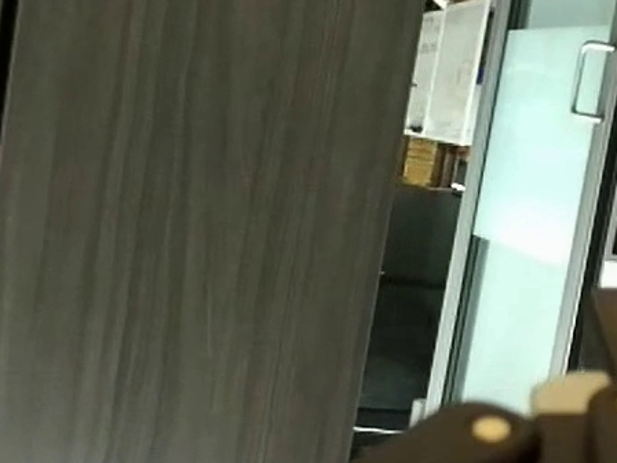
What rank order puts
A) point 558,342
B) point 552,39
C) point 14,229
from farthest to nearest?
point 552,39 → point 558,342 → point 14,229

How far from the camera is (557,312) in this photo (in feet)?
10.86

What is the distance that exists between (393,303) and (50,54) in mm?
3695

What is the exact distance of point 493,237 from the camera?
149.71 inches

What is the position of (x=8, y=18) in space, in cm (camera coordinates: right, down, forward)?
(-26.7, -19.3, 98.1)

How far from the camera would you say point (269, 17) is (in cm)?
100.8

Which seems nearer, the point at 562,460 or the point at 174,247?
the point at 562,460

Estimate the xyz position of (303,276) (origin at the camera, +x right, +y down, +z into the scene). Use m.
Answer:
(-0.003, 0.045, 1.019)

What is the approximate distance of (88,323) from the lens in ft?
3.26

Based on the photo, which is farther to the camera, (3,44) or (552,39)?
(552,39)

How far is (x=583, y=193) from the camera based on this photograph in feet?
10.82

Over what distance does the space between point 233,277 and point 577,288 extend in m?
2.42

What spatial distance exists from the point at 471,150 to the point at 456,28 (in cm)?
71.9

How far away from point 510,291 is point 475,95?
1059 mm

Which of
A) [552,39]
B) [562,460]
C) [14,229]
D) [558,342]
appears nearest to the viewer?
[562,460]

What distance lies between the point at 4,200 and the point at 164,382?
222mm

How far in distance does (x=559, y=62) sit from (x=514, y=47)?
0.39 meters

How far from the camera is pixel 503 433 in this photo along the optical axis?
0.374 feet

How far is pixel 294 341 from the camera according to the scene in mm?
1020

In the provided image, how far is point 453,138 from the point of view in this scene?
4.45 m

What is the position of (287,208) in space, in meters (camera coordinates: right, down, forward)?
(-0.019, -0.022, 1.016)

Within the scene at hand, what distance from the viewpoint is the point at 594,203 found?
3238mm

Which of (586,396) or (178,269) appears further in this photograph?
(178,269)
